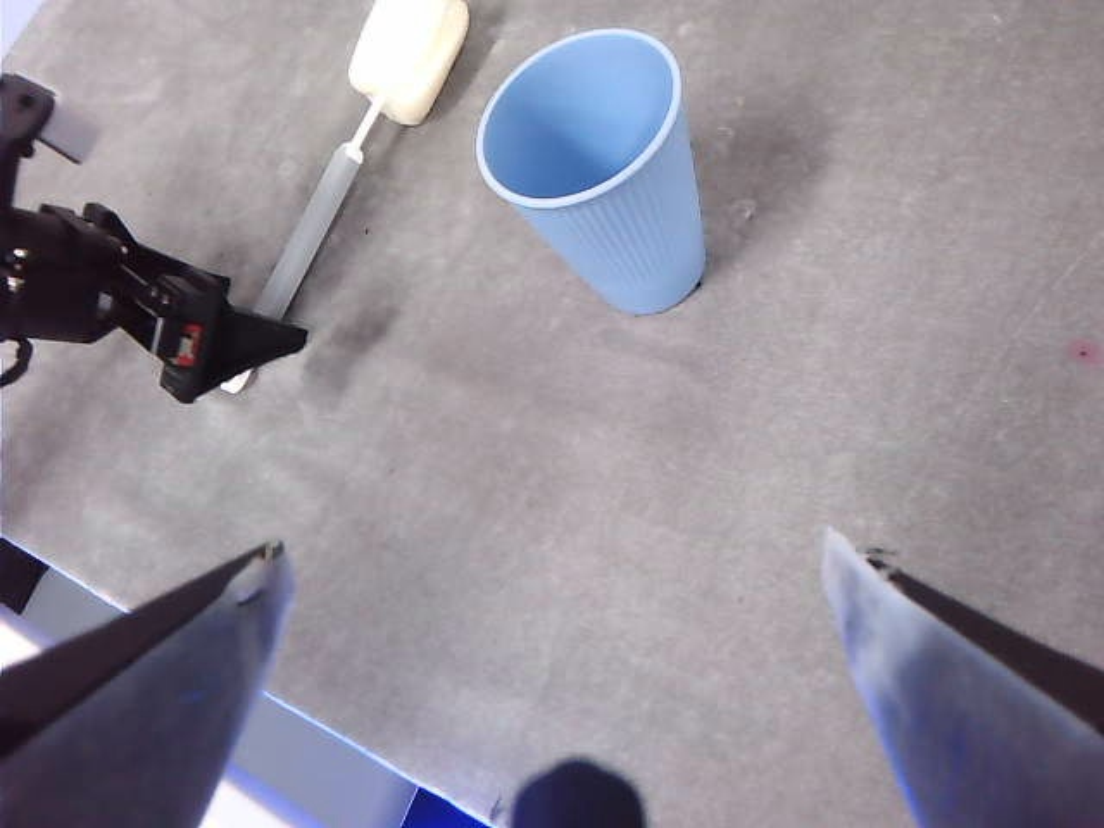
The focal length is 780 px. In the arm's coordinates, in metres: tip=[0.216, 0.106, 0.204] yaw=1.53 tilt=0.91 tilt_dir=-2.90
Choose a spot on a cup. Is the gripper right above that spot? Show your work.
Cup: pixel (595, 164)
Going straight down, the gripper lands at: (733, 710)
Offset right in the image ≈ -0.033 m
Offset up in the image ≈ 0.235 m
Image right, in the arm's axes = (cos(yaw), sin(yaw)) = (cos(1.53), sin(1.53)) = (0.041, 0.999)
Image up, in the arm's axes = (-sin(yaw), cos(yaw)) = (-0.999, 0.041)
Move = offset right × image right + offset up × image up = -0.033 × (0.041, 0.999) + 0.235 × (-0.999, 0.041) = (-0.236, -0.023) m
New position = tip + move = (0.216, 0.106) + (-0.236, -0.023) = (-0.020, 0.083) m
Length of the move = √((-0.236)² + (-0.023)²) = 0.237 m
Lined up (within 0.02 m)? 0.237 ≥ 0.02, so no
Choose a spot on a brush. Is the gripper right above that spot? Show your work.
Brush: pixel (319, 216)
Going straight down, the gripper lands at: (733, 710)
Offset right in the image ≈ -0.221 m
Offset up in the image ≈ 0.290 m
Image right, in the arm's axes = (cos(yaw), sin(yaw)) = (cos(1.53), sin(1.53)) = (0.041, 0.999)
Image up, in the arm's axes = (-sin(yaw), cos(yaw)) = (-0.999, 0.041)
Move = offset right × image right + offset up × image up = -0.221 × (0.041, 0.999) + 0.290 × (-0.999, 0.041) = (-0.299, -0.209) m
New position = tip + move = (0.216, 0.106) + (-0.299, -0.209) = (-0.083, -0.103) m
Length of the move = √((-0.299)² + (-0.209)²) = 0.365 m
Lined up (within 0.02 m)? 0.365 ≥ 0.02, so no
